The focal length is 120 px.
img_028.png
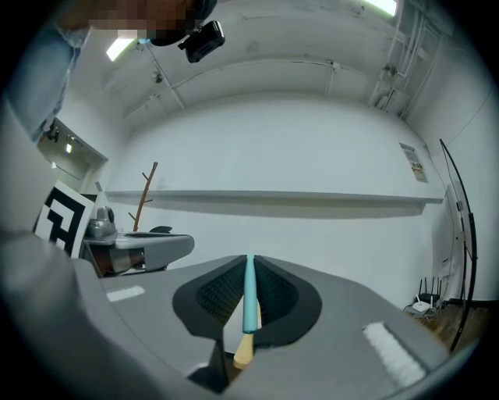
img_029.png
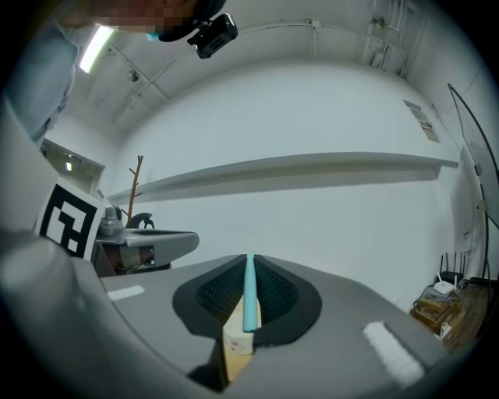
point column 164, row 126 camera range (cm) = 111.3
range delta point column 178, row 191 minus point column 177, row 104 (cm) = -24.9
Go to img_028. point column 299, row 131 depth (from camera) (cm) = 95.1
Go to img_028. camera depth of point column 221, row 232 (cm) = 87.9
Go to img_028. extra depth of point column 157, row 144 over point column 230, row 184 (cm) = 46.7
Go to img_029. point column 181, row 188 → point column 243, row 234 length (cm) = 69.5
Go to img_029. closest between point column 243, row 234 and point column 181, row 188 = point column 243, row 234
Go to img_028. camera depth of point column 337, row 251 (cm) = 68.1
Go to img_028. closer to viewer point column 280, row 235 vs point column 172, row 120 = point column 280, row 235
